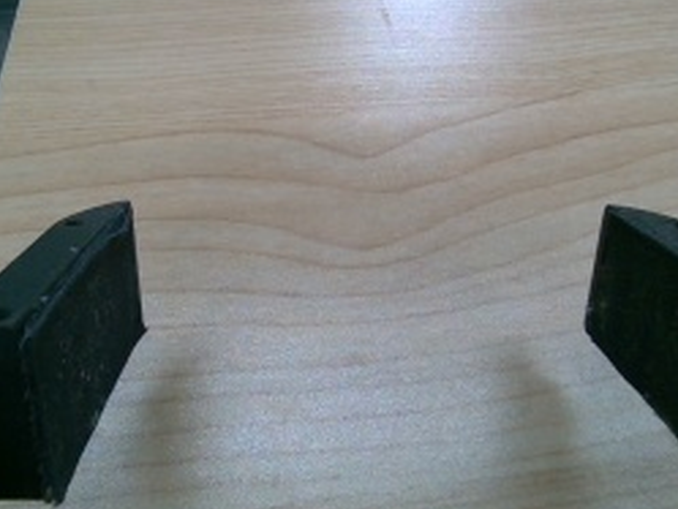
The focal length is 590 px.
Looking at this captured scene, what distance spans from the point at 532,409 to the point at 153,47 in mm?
129

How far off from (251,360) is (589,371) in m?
0.063

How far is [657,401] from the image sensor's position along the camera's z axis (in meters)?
0.083

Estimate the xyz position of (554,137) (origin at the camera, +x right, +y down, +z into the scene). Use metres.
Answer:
(0.051, -0.028, 0.143)

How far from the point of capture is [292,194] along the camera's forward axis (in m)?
0.133

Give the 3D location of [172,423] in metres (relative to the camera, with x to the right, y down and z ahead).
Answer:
(-0.030, 0.031, 0.107)

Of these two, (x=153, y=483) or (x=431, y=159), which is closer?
(x=153, y=483)

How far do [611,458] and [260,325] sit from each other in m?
0.067

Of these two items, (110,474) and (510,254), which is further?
(510,254)

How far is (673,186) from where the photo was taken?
13.6cm

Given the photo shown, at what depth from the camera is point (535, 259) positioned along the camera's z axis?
0.126m

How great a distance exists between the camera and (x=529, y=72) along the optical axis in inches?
6.09

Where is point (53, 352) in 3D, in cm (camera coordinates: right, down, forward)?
(-3.3, 1.1, 6.6)

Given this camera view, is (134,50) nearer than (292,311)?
No

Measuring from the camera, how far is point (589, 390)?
0.366 feet

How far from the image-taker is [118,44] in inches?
6.20

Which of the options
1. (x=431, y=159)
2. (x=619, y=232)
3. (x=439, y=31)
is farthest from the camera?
(x=439, y=31)

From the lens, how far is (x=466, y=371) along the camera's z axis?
0.113 m

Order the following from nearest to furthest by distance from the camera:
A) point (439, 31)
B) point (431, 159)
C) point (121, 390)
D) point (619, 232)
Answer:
point (619, 232) → point (121, 390) → point (431, 159) → point (439, 31)

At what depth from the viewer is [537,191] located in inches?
5.31

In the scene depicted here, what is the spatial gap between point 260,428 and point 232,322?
0.85 inches

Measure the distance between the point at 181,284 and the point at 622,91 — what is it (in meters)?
0.119
